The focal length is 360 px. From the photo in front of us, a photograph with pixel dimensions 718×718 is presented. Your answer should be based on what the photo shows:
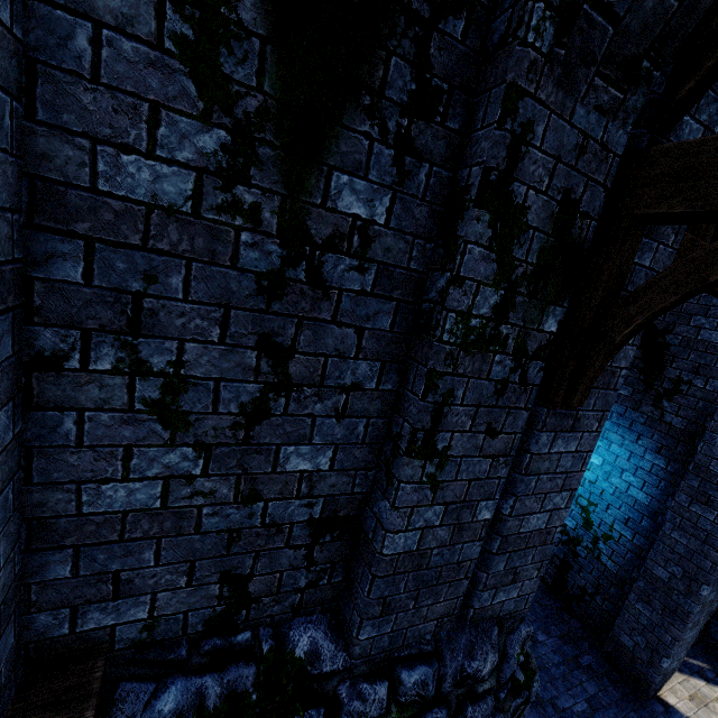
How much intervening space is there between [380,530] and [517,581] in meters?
1.73

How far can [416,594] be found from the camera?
2656 millimetres

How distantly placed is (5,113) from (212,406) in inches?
53.2

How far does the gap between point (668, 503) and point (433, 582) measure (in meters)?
6.18

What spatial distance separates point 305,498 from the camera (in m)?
2.35

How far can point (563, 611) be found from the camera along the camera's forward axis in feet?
25.0

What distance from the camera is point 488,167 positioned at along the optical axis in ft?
6.05

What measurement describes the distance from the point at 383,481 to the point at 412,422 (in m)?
0.52

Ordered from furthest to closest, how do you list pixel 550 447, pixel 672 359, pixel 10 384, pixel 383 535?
pixel 672 359 > pixel 550 447 > pixel 383 535 > pixel 10 384

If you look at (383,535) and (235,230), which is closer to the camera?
(235,230)

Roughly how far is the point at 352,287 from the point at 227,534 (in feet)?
5.48

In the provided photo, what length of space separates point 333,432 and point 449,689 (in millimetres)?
2414

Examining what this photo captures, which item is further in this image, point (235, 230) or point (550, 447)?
point (550, 447)

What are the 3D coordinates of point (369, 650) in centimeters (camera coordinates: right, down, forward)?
(8, 214, 263)

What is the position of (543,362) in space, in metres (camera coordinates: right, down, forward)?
(1.25, 0.03, 2.44)

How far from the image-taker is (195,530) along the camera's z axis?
2098 millimetres

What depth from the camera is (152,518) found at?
1.97m

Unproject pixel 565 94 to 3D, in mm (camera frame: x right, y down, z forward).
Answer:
(1078, -1376, 1869)

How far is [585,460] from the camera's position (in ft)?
9.94

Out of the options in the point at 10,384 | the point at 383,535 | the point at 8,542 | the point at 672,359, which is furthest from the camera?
the point at 672,359

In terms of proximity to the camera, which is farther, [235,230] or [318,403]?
[318,403]

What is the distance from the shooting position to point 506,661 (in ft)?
10.4

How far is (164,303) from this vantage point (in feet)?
5.50
